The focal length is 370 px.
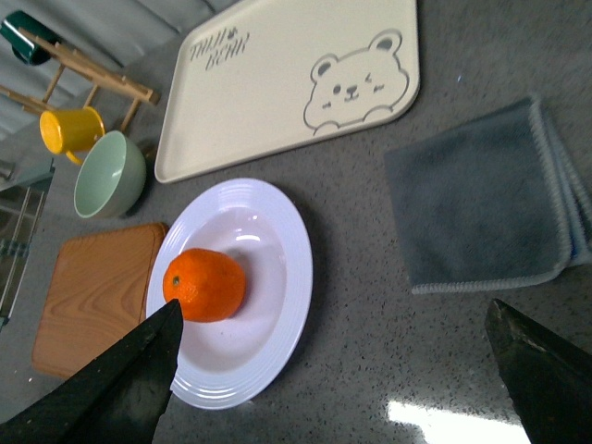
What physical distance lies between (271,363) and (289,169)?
0.20m

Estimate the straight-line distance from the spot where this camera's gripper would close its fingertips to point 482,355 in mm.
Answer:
196

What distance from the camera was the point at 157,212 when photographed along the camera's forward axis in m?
0.52

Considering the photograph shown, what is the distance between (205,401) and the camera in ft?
1.06

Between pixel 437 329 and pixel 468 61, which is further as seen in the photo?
pixel 468 61

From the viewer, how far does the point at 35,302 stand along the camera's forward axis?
25.87 inches

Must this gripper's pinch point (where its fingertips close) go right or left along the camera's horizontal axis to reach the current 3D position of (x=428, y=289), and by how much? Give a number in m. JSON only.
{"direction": "right", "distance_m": 0.089}

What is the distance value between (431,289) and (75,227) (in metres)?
0.62

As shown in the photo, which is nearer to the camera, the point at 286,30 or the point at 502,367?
the point at 502,367

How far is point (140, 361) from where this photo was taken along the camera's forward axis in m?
0.07

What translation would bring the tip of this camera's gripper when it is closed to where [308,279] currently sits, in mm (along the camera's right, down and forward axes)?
(2, 22, 203)

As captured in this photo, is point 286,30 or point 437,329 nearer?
point 437,329

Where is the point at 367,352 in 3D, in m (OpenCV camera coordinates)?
(0.056, 0.100, 0.290)

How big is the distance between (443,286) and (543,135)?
12.3cm

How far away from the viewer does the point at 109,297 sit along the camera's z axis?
49.7 cm

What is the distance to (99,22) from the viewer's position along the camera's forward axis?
0.64 metres

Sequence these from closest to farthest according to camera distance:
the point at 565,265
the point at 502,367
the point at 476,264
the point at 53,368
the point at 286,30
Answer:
the point at 502,367
the point at 565,265
the point at 476,264
the point at 286,30
the point at 53,368

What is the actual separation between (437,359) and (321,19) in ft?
1.28

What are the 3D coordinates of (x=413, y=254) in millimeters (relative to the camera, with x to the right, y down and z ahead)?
(91, 22, 288)

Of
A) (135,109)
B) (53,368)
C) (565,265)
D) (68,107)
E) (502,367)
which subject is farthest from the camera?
(68,107)

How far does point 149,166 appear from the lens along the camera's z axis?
570 millimetres

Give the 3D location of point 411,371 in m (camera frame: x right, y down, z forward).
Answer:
(0.084, 0.106, 0.268)

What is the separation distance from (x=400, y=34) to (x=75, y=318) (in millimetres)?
561

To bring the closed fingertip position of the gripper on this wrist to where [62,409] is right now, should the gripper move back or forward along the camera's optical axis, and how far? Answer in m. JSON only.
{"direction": "back", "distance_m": 0.041}

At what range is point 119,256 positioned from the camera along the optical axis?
1.680 ft

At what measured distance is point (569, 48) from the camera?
0.27 meters

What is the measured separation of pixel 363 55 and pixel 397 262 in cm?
22.3
